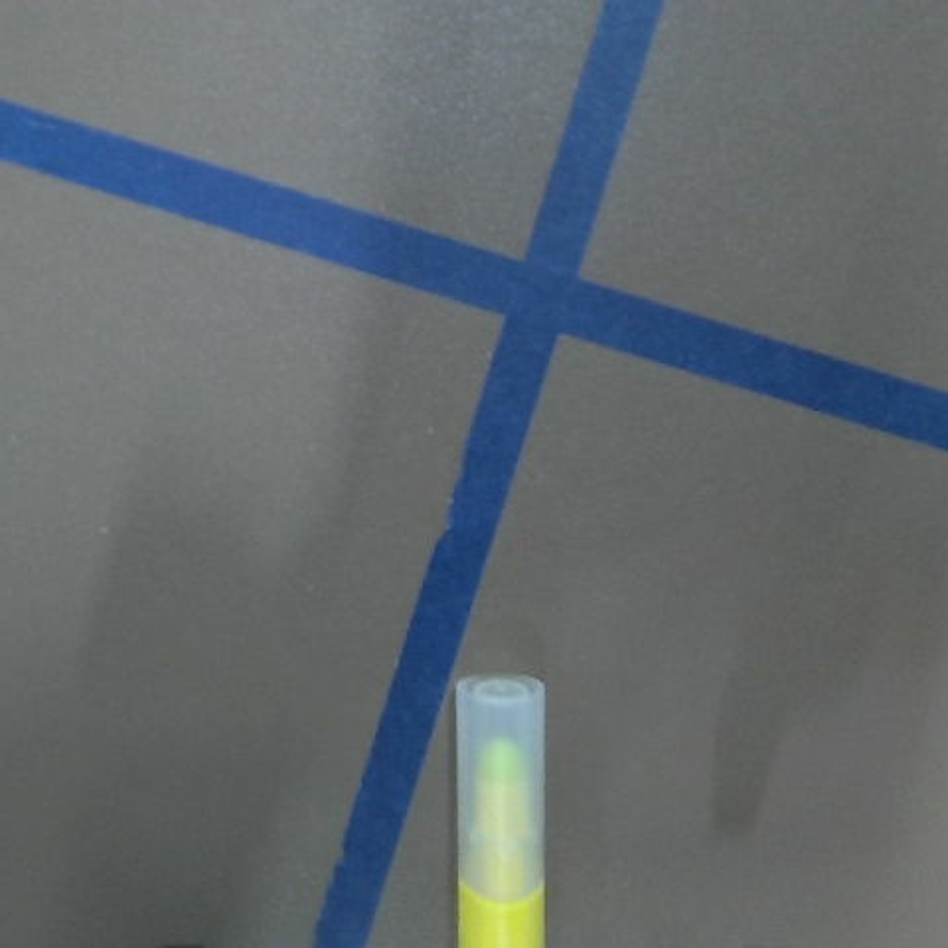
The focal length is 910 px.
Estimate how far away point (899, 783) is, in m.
0.17
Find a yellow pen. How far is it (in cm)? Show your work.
Pixel: (498, 706)
Edges: (459, 811), (542, 811)
Size in the image = 542 - 459 = 83 px
True size ~ 1.5 cm
Distance from the camera = focal length * true size / size in the image = 910 * 1.5 / 83 = 16.4 cm
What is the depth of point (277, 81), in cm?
16.1
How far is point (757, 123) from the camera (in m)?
0.16
